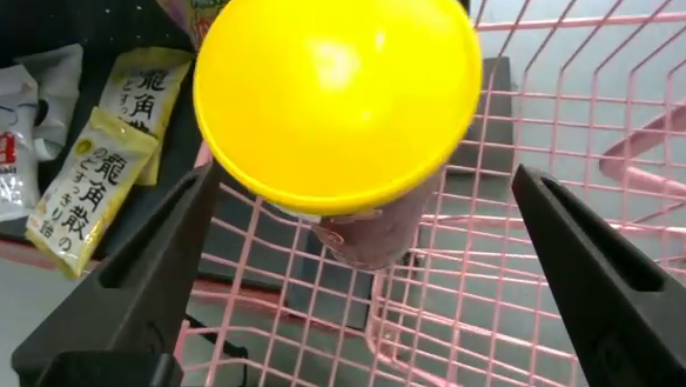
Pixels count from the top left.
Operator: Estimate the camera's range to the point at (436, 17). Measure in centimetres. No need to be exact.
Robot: Approximately 9 cm
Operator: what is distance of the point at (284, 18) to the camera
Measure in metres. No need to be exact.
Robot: Approximately 0.09 m
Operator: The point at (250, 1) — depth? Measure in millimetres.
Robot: Approximately 96 mm
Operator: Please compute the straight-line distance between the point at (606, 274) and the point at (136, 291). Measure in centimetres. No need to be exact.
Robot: Approximately 9 cm
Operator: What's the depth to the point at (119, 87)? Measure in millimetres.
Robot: Approximately 512 mm
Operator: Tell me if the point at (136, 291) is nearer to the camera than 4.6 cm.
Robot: No
